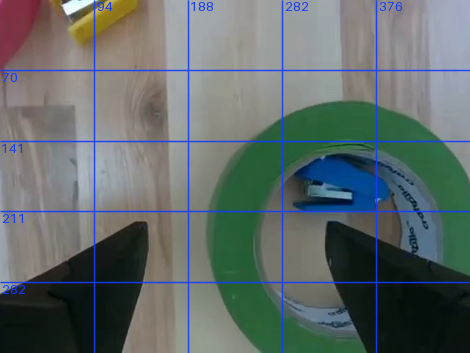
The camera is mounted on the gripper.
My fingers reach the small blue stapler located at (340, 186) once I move 47 mm right, 5 mm up and 33 mm forward.
